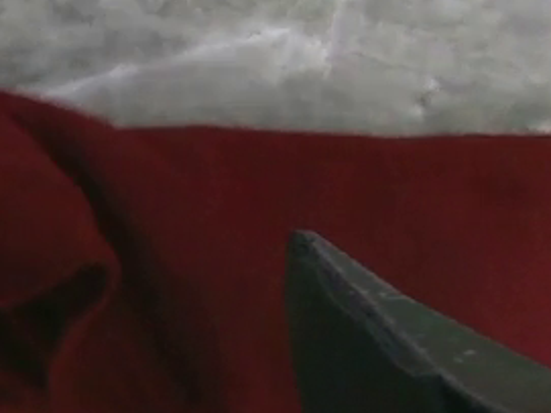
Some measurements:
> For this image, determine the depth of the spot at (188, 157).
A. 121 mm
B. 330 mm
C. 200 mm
C
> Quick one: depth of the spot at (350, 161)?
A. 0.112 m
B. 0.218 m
B
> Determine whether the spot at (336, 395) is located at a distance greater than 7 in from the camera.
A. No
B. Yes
A
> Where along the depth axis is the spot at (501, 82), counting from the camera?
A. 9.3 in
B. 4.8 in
A
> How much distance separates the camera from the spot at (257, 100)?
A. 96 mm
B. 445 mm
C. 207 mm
C
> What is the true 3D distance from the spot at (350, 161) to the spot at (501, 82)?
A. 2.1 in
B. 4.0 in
A
